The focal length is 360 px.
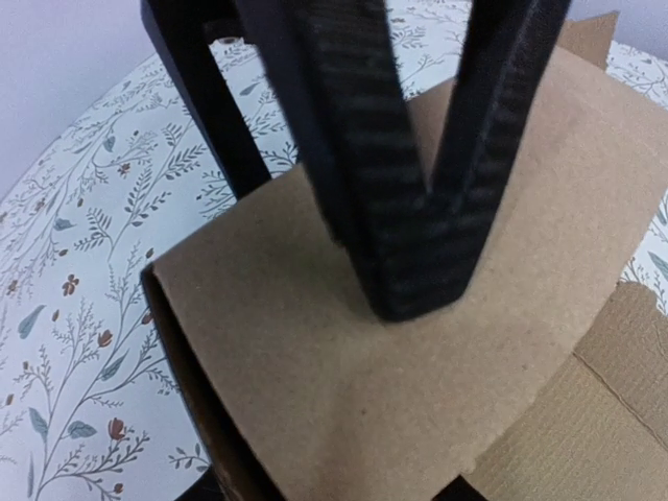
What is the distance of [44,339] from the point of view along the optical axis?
174mm

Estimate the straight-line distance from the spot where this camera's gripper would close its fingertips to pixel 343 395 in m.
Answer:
0.060

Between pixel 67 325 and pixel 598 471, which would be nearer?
pixel 598 471

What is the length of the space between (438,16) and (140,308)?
407 mm

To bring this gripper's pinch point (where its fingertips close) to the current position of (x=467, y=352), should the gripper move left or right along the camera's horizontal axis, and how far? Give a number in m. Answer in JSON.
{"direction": "right", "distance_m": 0.018}

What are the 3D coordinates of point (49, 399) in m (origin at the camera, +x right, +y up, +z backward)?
(-0.165, -0.091, -0.150)

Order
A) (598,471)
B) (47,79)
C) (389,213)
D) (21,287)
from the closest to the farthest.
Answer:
(389,213) < (598,471) < (21,287) < (47,79)

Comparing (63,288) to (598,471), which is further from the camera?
(63,288)

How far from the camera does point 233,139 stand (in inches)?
3.03

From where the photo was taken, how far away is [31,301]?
19.4 centimetres

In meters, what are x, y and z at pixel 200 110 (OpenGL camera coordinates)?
(-0.029, 0.030, -0.073)

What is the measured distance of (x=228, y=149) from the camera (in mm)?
77

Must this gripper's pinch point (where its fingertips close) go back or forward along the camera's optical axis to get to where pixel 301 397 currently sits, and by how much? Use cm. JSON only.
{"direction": "back", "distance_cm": 4.9}

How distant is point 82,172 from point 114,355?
0.648 feet

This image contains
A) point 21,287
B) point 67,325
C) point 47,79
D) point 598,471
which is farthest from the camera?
point 47,79

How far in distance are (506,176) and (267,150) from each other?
20.8cm

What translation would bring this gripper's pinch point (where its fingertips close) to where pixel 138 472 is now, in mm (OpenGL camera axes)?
(-90, -54, -34)

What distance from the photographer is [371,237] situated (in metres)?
0.038

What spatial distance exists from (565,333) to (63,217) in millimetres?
324

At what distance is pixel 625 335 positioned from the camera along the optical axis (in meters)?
0.121

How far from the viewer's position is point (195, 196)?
21.9 cm

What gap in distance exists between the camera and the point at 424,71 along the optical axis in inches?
10.49

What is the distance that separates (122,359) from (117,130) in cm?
24.2

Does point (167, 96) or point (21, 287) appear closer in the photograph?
point (21, 287)

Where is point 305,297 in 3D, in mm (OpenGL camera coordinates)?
(-4, -8, -52)

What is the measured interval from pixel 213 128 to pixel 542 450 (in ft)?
0.503

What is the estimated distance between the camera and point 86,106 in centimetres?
35.1
